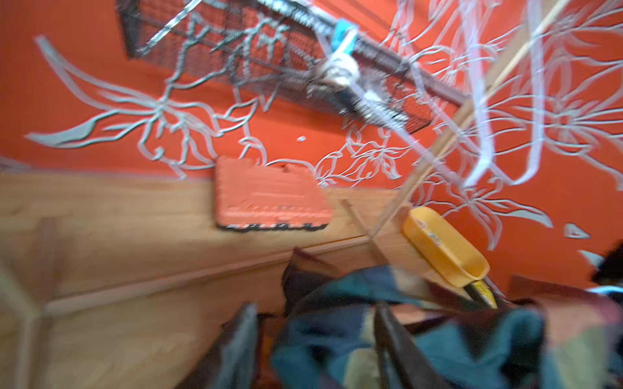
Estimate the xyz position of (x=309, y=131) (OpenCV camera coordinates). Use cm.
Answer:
(-1.6, -14.8, 61.0)

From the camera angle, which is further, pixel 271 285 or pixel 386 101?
pixel 386 101

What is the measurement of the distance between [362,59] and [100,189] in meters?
0.59

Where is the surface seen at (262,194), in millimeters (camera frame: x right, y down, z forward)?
(-118, 14, 493)

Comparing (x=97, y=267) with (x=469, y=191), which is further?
(x=469, y=191)

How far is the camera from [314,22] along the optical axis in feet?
1.36

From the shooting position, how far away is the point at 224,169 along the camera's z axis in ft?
1.65

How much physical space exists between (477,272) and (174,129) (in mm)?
872

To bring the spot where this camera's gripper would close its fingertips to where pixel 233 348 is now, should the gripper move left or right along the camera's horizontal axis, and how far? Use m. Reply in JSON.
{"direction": "left", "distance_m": 0.027}

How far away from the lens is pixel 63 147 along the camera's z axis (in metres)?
0.41

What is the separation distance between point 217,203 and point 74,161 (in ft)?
0.95

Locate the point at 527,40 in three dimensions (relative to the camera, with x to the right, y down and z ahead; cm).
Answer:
(32.4, -21.2, 33.2)

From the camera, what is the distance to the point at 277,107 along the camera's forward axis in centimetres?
52.9

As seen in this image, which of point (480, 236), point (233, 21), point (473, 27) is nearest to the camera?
point (233, 21)

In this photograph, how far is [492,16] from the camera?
0.59 metres

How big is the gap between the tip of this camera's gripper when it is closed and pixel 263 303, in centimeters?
32.8

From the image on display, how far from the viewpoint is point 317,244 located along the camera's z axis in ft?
1.74

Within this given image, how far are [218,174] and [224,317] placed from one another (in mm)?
272

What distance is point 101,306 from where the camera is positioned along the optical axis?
29.2 cm

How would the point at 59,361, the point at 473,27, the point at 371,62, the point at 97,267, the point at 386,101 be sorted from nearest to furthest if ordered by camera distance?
1. the point at 59,361
2. the point at 97,267
3. the point at 386,101
4. the point at 371,62
5. the point at 473,27

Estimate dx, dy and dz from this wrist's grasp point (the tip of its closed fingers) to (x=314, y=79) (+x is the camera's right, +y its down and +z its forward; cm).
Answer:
(-0.1, -21.2, 25.3)

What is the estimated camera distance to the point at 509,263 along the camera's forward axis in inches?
27.37

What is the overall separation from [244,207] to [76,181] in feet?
1.01

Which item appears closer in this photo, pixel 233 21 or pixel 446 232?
pixel 233 21

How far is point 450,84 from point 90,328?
0.95m

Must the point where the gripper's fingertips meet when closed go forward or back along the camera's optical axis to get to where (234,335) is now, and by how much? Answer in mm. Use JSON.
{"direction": "back", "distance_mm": 22}

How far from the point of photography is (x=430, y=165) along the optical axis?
1.506 feet
